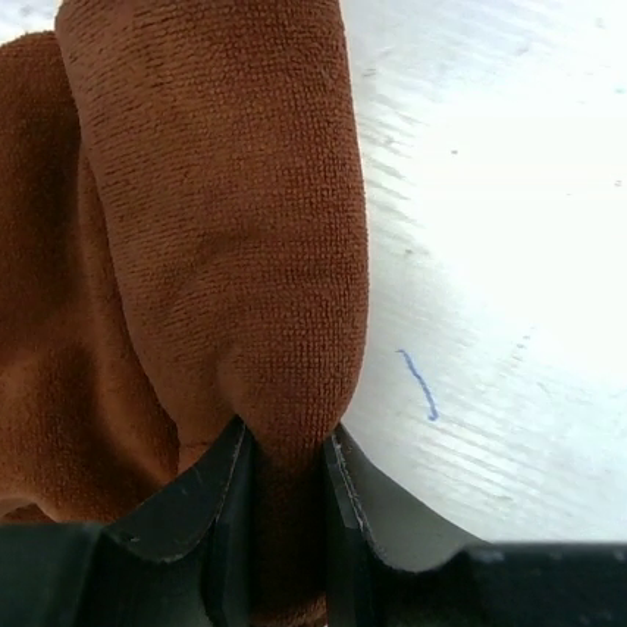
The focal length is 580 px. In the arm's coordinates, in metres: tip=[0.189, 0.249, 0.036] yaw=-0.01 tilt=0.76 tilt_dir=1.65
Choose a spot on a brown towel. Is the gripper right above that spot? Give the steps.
Brown towel: at (91, 234)
Where the gripper would land: (288, 431)
Error right in the picture ≈ -0.052 m
Error up in the picture ≈ 0.050 m
Picture right, in the arm's axes = (cos(yaw), sin(yaw)) = (cos(-0.01), sin(-0.01)) = (1.000, -0.010)
Picture up, in the arm's axes = (-sin(yaw), cos(yaw)) = (0.010, 1.000)
Move = error right * picture right + error up * picture up = -0.052 * (1.000, -0.010) + 0.050 * (0.010, 1.000) = (-0.051, 0.051) m
Goal = tip + move = (0.189, 0.249) + (-0.051, 0.051) = (0.138, 0.300) m
Length of the move = sqrt((-0.051)^2 + 0.051^2) = 0.072 m
Lined up (within 0.02 m)? 0.072 >= 0.02, so no
